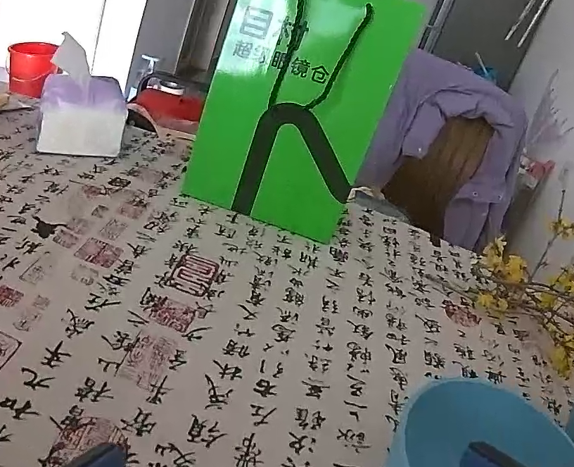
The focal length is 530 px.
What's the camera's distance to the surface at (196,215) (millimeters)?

about 564 mm

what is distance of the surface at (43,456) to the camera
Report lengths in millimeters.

about 268 mm

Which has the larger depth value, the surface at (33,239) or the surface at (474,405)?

the surface at (33,239)

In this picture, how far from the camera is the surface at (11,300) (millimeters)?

about 368 mm

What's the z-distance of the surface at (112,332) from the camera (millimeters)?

about 377 mm

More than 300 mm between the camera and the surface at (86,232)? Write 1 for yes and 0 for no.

1

